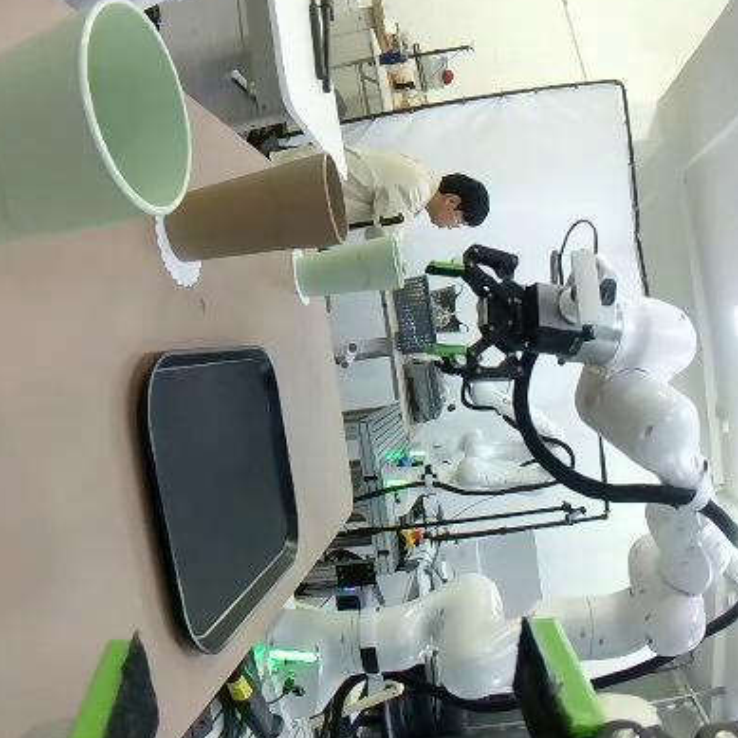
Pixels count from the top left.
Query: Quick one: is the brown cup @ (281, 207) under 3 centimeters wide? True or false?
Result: False
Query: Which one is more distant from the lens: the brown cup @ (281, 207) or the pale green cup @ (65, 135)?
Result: The brown cup
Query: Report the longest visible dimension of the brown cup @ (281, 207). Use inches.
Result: Approximately 6.5 inches
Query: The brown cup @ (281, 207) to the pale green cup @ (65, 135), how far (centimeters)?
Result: Approximately 40.9 centimeters
